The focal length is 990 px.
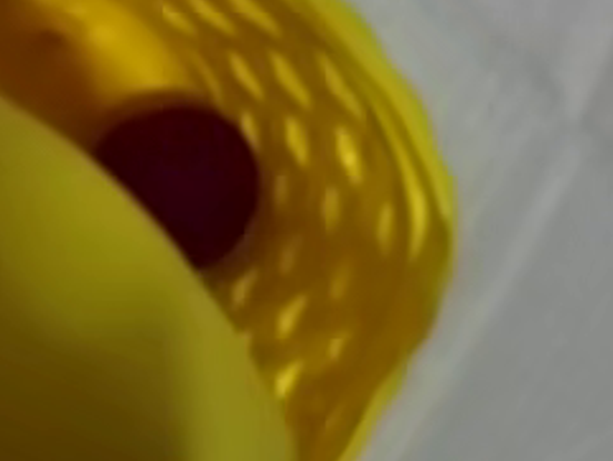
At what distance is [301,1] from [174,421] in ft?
0.40

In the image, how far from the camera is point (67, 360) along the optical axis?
87 millimetres

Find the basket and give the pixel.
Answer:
(367, 128)

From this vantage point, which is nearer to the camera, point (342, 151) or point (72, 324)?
point (72, 324)

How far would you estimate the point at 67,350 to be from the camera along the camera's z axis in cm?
8.7

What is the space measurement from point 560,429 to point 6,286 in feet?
1.05

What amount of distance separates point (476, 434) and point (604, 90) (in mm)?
134

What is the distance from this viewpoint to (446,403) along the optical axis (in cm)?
34.8

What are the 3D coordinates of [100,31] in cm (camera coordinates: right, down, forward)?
(-5.8, -5.7, 27.6)

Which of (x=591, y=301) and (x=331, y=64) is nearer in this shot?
(x=331, y=64)

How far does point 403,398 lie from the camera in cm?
33.9

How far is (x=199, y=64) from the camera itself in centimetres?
27.6

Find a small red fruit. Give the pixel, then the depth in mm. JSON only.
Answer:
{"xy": [179, 171], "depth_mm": 256}

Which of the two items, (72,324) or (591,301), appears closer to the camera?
(72,324)

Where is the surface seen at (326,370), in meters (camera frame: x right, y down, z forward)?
(0.005, 0.034, 0.240)

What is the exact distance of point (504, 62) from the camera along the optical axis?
0.33 m

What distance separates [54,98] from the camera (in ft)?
0.90

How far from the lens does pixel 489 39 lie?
326 millimetres

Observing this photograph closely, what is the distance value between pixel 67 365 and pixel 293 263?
177 millimetres
